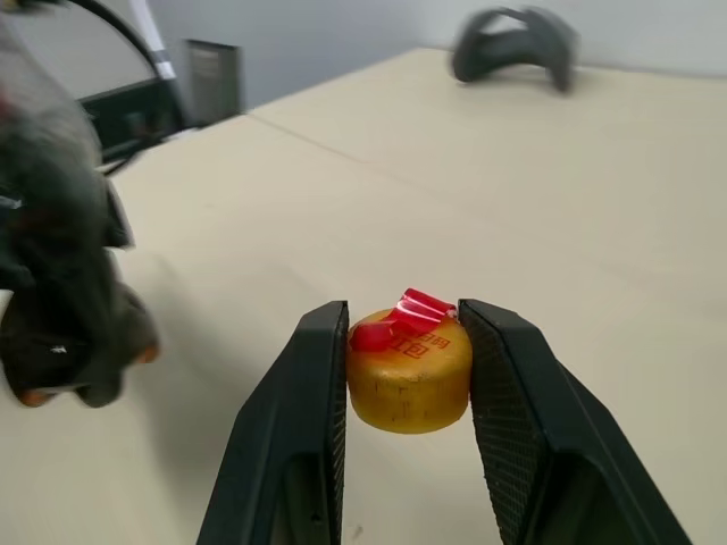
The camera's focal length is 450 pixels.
Prompt: Estimate the distance from the camera to the surface at (x=335, y=308). Roughly is fine. Don't use digits.
Response: ninety-three millimetres

Prompt: Estimate the distance from the camera to the surface at (x=535, y=23). Roughly is fine. Don't use digits.
Response: five hundred thirty-seven millimetres

Prompt: Estimate the distance from the camera to the cap at (x=409, y=376). Roughly is fine. Don't use digits.
Response: eighty millimetres

Prompt: Estimate the distance from the camera to the surface at (x=89, y=246). Roughly is fine. Don't use digits.
Response: one hundred forty-three millimetres

Prompt: Estimate the distance from the camera to the surface at (x=465, y=357). Roughly is fine. Don't use digits.
Response: eighty-six millimetres

Prompt: Estimate the distance from the camera to the surface at (x=201, y=66). Roughly is fine. Don't use digits.
Response: nine hundred fifteen millimetres

Prompt: Distance between the surface at (x=335, y=308) and the cap at (x=409, y=376) please
Roughly is fine. Don't use digits.
Response: twenty-two millimetres

Prompt: Depth of the surface at (x=373, y=388) from the viewer? Roughly is fine. Don't use digits.
Response: eighty-two millimetres

